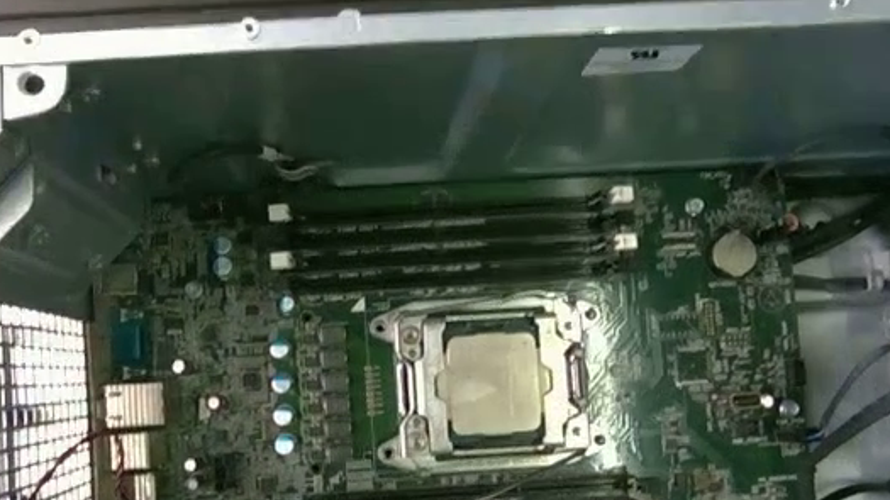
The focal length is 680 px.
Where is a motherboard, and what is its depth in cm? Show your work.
Location: (512, 394)
Opposite edges: (126, 471), (797, 451)
Size in pixels = sqrt((797 - 126)**2 + (471 - 451)**2) = 671 px
Real size ~ 29.3 cm
Distance = focal length * real size / size in pixels = 680 * 29.3 / 671 = 29.7 cm
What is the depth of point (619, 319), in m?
0.30
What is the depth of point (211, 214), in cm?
30.0
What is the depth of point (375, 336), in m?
0.30
